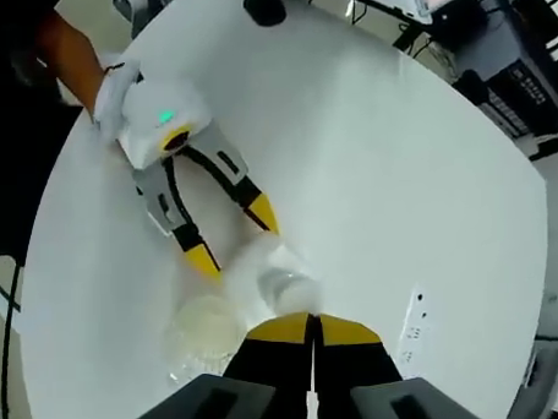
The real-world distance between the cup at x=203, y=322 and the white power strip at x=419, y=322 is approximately 306 millimetres.
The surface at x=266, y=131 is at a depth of 317 millimetres.
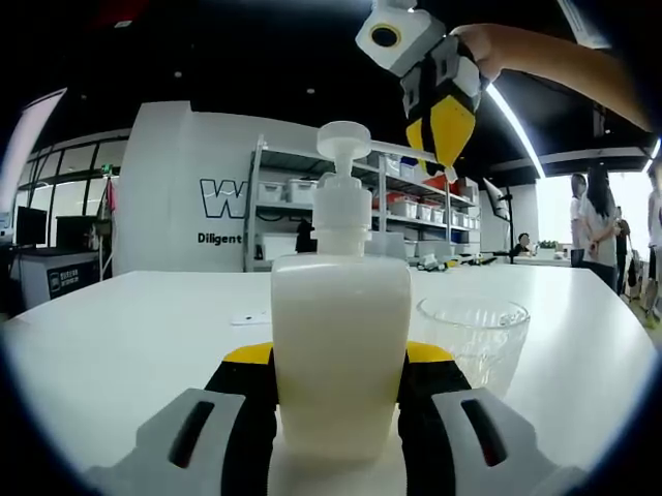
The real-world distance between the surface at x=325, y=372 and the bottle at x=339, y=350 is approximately 12 millimetres.
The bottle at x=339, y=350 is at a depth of 78 millimetres.
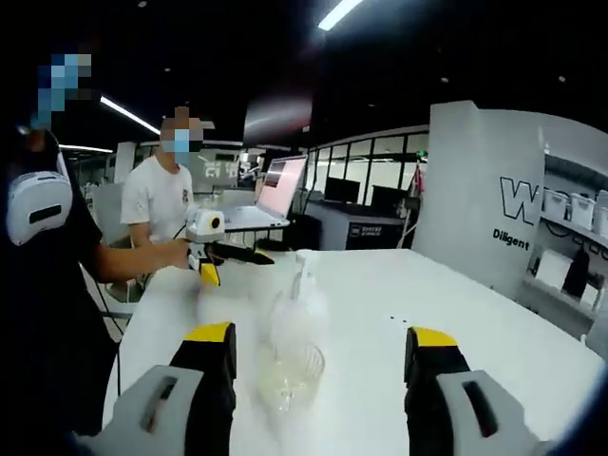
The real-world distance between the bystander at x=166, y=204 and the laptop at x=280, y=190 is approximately 487 millimetres.
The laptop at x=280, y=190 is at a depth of 717 millimetres.
